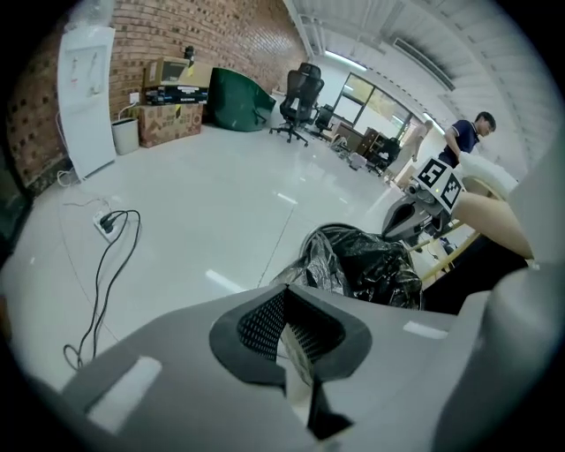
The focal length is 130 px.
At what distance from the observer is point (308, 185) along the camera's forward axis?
3.404ft

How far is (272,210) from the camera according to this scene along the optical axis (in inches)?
26.83

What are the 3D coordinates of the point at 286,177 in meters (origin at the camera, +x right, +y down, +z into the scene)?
(0.018, -0.338, 1.001)

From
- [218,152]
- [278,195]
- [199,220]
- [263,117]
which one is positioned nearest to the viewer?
[199,220]

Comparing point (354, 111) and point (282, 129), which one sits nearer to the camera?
point (282, 129)

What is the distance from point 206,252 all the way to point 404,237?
0.553 metres

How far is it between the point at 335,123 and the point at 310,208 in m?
4.950

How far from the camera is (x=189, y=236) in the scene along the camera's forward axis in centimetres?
42.7

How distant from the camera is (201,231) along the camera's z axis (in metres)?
0.458

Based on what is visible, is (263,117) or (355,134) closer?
(263,117)

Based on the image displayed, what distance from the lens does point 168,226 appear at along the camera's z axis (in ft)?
1.356

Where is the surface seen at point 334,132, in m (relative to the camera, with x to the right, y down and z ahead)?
(1.626, -2.890, 3.716)

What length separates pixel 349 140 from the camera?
3388 mm

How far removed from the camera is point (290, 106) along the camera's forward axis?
1.618 meters

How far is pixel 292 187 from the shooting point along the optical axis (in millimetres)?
927

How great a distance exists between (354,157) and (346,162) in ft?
0.946

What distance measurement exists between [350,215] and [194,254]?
38.89 inches
